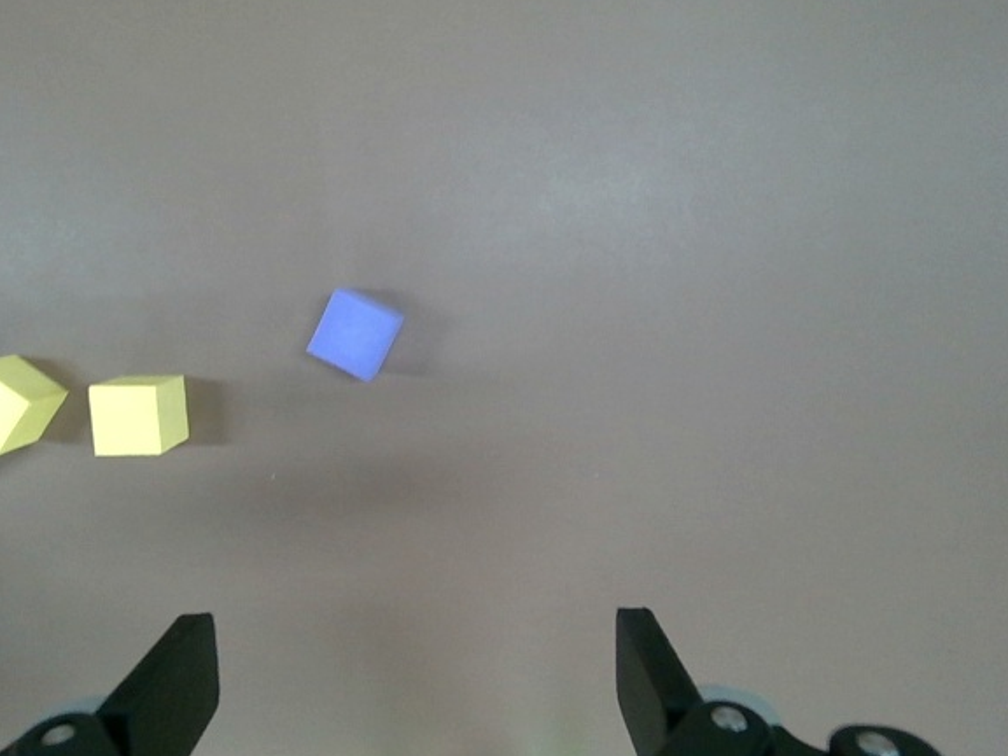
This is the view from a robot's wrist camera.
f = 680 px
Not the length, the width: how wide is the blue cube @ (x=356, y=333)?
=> About 6.2 cm.
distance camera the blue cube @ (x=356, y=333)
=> Its depth is about 57.1 cm.
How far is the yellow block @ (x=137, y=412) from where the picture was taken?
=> 58.9 cm.
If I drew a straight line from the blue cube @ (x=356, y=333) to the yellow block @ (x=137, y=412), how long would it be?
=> Just about 20.7 cm.
